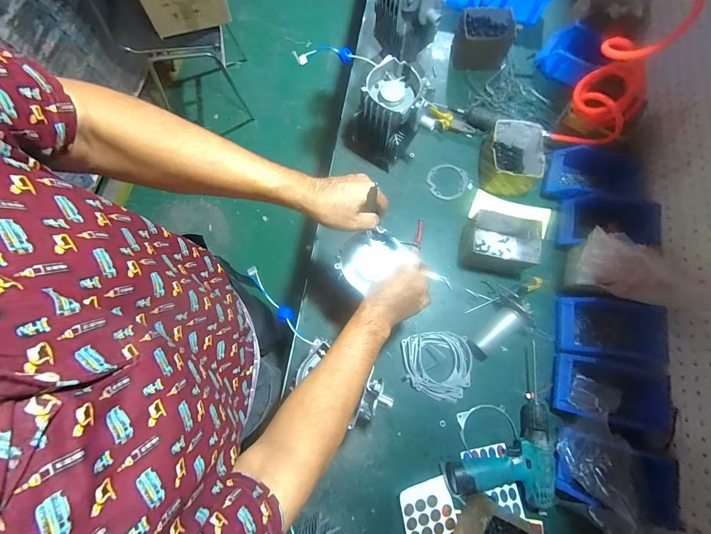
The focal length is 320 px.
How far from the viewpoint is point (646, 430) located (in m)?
0.58

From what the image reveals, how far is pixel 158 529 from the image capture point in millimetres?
178

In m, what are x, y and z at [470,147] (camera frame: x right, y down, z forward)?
(0.305, -0.318, 0.840)

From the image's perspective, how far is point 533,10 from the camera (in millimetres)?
919

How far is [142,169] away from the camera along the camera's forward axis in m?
0.33

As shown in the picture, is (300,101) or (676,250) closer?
(676,250)

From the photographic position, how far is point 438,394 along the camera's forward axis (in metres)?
0.68

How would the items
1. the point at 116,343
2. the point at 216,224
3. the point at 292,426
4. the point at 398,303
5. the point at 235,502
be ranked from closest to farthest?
the point at 116,343
the point at 235,502
the point at 292,426
the point at 398,303
the point at 216,224

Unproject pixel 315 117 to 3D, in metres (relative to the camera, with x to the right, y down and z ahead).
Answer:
(-0.219, -0.815, 1.722)

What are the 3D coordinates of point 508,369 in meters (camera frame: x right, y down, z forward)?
(0.335, 0.225, 0.691)

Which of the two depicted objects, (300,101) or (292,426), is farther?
(300,101)

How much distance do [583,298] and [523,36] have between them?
2.645 feet

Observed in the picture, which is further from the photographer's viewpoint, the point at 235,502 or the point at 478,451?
the point at 478,451

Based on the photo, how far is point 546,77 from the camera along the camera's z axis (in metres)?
0.89

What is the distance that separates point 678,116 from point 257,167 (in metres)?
0.93

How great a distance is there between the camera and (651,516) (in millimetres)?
534

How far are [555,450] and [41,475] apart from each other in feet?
2.46

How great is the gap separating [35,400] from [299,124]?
1829 mm

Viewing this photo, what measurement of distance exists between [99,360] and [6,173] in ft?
0.40

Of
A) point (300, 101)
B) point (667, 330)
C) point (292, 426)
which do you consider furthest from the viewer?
point (300, 101)

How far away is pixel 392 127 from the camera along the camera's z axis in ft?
2.22

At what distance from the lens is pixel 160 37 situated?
4.175 ft

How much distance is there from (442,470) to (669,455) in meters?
0.41
